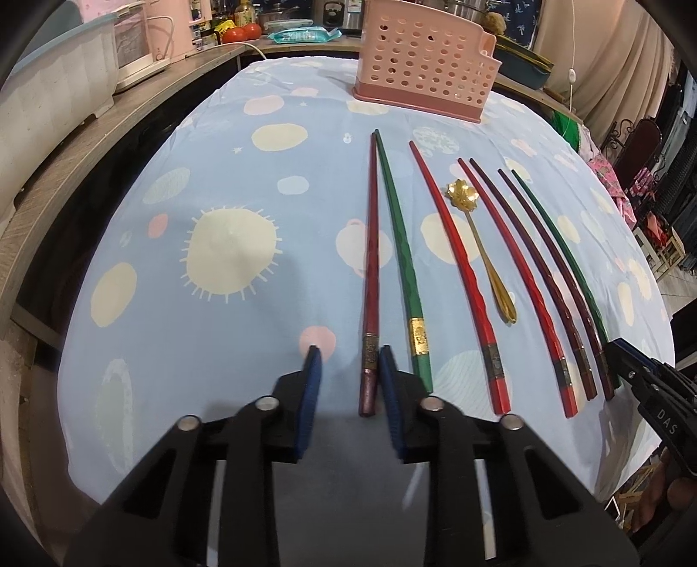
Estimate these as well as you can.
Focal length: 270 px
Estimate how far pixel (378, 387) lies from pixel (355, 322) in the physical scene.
About 35 mm

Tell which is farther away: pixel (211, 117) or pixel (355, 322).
Pixel (211, 117)

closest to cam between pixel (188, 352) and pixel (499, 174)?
Pixel (188, 352)

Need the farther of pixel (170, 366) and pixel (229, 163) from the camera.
Pixel (229, 163)

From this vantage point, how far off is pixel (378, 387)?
About 120 mm

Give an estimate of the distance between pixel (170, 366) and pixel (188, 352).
About 14 mm

